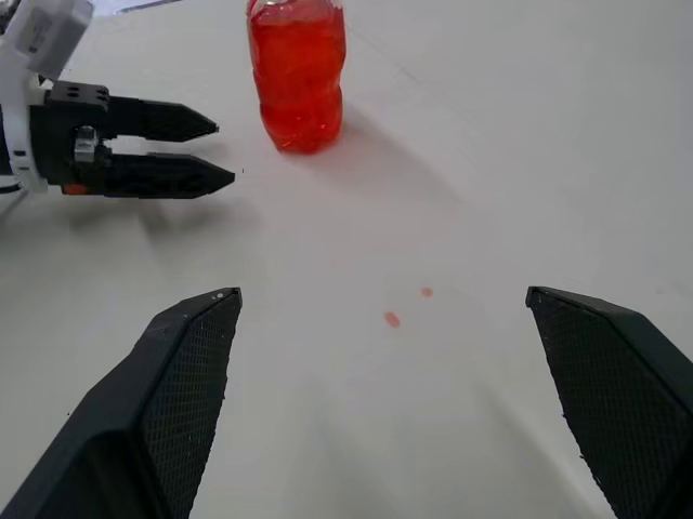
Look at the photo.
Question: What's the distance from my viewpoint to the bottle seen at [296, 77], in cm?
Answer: 29.0 cm

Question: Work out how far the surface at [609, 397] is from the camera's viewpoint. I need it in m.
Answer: 0.073 m

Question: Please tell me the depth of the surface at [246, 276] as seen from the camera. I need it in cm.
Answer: 26.7 cm

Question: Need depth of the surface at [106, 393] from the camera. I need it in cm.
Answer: 6.1 cm

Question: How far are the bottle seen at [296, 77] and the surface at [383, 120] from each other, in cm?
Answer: 11.0 cm

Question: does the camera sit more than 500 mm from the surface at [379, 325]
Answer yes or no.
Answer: no

